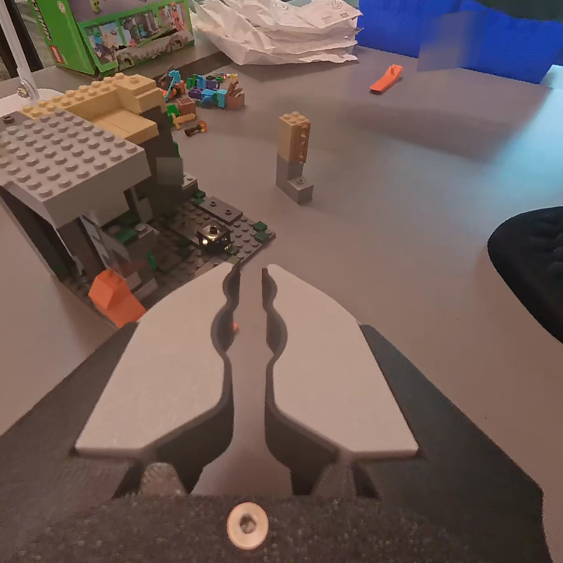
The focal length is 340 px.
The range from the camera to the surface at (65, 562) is 4.1cm.
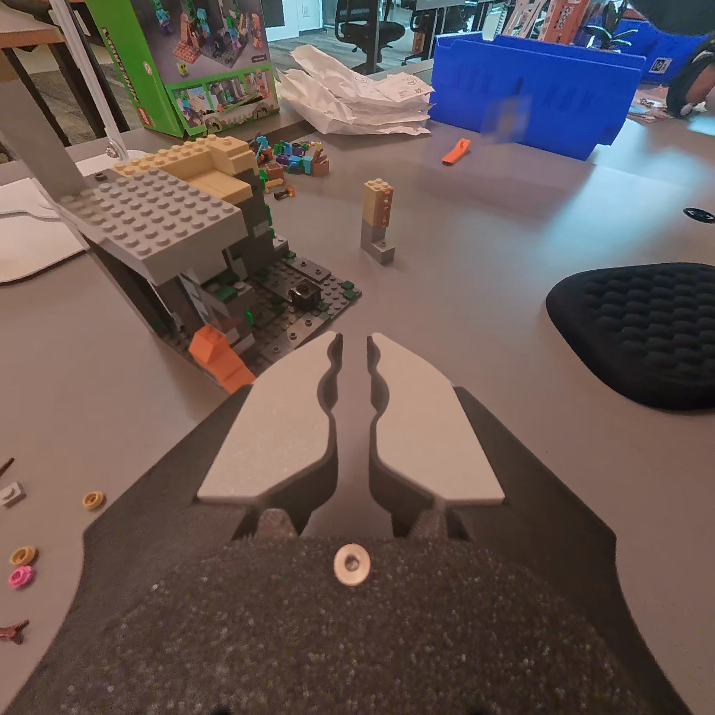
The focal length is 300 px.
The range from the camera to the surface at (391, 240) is 29.9cm.
